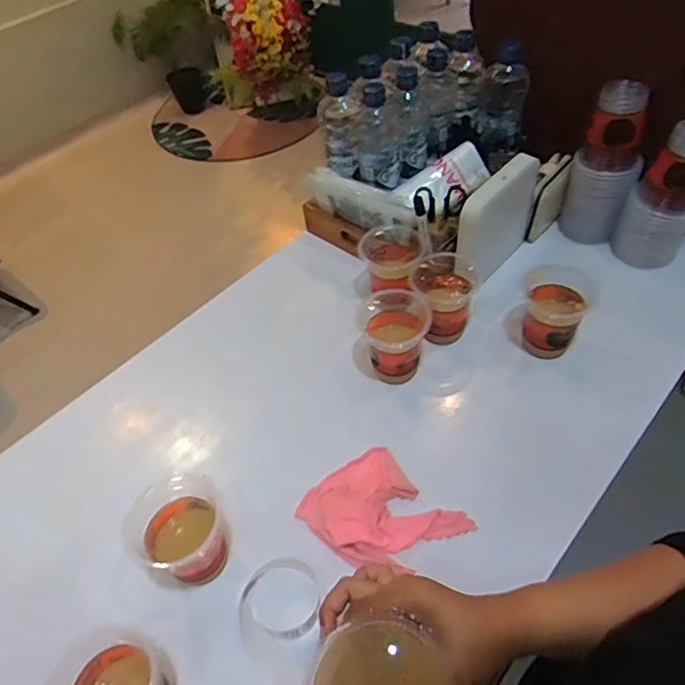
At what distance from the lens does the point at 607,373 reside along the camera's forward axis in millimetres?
722

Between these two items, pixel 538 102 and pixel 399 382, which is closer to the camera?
pixel 399 382

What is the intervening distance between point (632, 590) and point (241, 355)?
0.54m

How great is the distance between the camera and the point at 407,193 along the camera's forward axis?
2.736 ft

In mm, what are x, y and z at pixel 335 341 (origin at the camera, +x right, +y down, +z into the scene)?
(-10, -2, 802)

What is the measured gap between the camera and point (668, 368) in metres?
0.72

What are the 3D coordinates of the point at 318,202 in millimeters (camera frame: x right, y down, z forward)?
(-40, -229, 936)

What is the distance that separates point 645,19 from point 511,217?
1.540 feet

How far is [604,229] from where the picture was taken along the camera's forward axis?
861mm

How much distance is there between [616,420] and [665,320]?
22.0 cm

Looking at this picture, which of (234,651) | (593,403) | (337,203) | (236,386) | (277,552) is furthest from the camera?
(337,203)

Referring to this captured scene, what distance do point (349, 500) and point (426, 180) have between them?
48.4cm

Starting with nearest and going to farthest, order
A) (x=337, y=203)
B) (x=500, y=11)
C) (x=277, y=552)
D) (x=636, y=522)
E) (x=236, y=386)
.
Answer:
1. (x=277, y=552)
2. (x=236, y=386)
3. (x=337, y=203)
4. (x=500, y=11)
5. (x=636, y=522)

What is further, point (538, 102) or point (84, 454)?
point (538, 102)

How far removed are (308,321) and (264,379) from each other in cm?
11.1

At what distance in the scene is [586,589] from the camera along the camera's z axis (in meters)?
0.43

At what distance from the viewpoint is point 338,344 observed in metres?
0.80

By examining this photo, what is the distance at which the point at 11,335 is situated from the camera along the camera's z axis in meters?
2.16

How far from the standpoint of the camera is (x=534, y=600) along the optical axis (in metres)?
0.42

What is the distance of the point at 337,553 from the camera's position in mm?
606

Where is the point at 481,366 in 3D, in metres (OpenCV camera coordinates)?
(0.183, 0.032, 0.752)

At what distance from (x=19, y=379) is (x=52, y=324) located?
274mm

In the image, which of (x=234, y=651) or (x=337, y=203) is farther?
(x=337, y=203)
